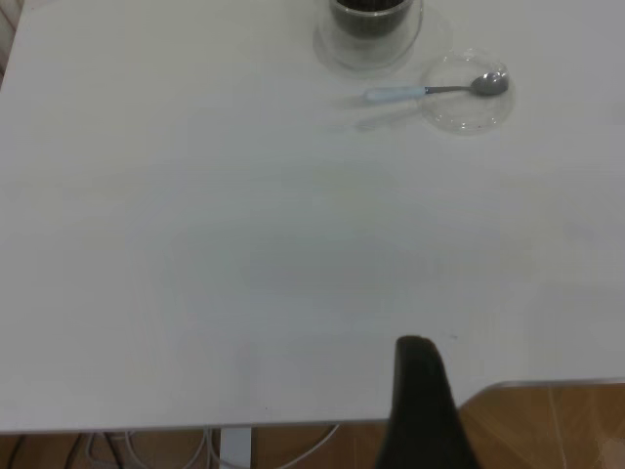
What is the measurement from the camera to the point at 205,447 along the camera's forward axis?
1187mm

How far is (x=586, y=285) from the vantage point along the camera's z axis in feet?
1.596

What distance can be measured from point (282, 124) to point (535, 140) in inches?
9.13

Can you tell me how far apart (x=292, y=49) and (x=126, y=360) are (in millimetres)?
338

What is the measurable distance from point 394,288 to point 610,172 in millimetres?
220

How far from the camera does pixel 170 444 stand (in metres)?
1.193

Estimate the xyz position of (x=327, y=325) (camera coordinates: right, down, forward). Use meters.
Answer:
(0.007, 0.068, 0.481)

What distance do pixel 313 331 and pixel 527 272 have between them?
0.182 meters

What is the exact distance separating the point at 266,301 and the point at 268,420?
9.5cm

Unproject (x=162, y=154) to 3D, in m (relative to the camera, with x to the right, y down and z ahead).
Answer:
(-0.145, -0.081, 0.557)

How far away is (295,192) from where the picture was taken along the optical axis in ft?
1.753

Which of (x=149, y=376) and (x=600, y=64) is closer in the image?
(x=149, y=376)

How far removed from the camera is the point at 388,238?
1.677ft

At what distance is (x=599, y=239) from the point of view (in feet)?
1.648

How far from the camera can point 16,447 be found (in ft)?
3.984

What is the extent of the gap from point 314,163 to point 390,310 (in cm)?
15.4

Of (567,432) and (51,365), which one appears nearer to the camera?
(51,365)

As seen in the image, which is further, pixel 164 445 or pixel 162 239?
pixel 164 445

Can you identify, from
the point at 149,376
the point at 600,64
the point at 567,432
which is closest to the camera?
the point at 149,376

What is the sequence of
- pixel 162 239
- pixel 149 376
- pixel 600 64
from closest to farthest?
pixel 149 376
pixel 162 239
pixel 600 64

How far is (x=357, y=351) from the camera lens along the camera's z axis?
0.471 m

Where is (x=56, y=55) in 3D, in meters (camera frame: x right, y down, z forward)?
(-0.267, -0.189, 0.613)

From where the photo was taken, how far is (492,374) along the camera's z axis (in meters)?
0.460
